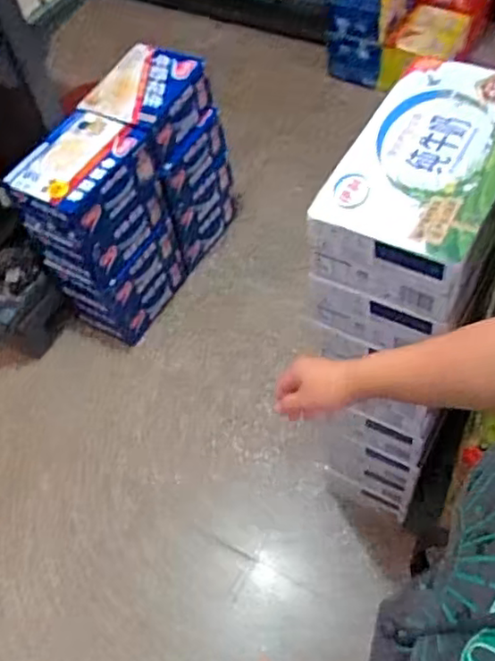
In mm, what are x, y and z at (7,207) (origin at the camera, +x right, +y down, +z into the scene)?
(-561, -287, 1579)

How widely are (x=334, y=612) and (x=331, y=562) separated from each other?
10.1 cm

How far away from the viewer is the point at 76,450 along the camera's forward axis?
1650mm

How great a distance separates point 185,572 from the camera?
1505mm

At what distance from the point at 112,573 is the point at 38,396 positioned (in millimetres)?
491

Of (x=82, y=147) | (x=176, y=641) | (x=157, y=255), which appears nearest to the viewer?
(x=176, y=641)

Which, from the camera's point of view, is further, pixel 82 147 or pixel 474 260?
pixel 82 147

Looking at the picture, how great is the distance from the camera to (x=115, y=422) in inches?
66.32

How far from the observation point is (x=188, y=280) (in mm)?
1862

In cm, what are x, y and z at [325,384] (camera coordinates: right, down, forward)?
(7.7, 5.3, 64.7)

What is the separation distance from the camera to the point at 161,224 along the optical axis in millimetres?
1697

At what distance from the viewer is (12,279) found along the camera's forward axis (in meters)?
1.67

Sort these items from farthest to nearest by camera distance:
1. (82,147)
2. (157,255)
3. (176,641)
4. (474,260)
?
(157,255) → (82,147) → (176,641) → (474,260)

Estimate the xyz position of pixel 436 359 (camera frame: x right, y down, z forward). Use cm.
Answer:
(16.9, 2.6, 58.7)

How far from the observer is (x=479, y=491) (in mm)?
360

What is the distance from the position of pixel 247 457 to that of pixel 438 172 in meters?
0.92

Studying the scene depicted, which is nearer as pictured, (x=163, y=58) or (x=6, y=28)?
(x=6, y=28)

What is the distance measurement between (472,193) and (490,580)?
0.57 m

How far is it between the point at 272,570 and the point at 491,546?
1151mm

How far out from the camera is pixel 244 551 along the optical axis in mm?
1434

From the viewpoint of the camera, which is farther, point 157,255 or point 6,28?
point 157,255

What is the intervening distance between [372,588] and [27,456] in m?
0.88

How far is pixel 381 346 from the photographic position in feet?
3.03
